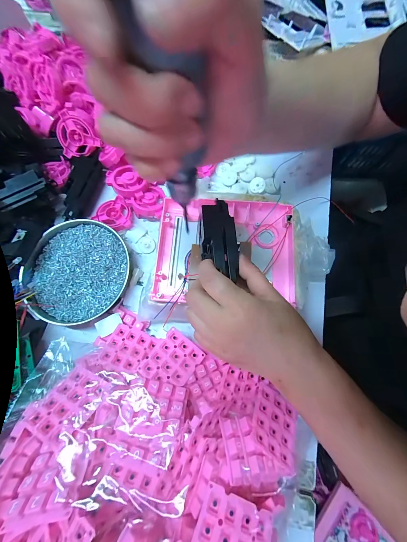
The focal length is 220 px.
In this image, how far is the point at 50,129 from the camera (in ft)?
1.06

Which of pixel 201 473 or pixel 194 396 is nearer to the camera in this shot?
pixel 201 473

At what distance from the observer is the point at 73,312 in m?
0.28

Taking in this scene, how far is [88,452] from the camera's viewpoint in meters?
0.18

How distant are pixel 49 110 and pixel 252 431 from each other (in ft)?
1.56

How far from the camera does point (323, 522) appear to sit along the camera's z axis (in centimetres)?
45.8

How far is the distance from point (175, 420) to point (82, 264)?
21.7cm

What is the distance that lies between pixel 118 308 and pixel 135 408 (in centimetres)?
12.2

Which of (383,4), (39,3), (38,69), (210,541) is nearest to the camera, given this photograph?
(210,541)

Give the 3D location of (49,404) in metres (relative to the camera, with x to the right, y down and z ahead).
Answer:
(-0.143, 0.124, 0.203)

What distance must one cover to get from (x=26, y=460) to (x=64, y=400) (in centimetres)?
4.6

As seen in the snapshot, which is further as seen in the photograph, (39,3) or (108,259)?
(39,3)

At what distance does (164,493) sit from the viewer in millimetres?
181

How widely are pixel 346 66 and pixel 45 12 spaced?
1.812 feet

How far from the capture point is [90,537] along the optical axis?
14.6cm

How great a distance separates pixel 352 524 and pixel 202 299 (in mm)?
637

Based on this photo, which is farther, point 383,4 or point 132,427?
point 383,4

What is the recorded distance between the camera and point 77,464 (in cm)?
17.4

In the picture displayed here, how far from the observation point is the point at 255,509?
17.1 cm

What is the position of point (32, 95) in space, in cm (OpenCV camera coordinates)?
(-25.2, -26.0, 32.4)

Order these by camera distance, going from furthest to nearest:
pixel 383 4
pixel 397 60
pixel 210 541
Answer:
pixel 383 4
pixel 397 60
pixel 210 541

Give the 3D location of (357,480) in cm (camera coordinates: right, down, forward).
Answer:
(12.9, 17.6, 18.3)

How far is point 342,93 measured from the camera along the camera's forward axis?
207mm
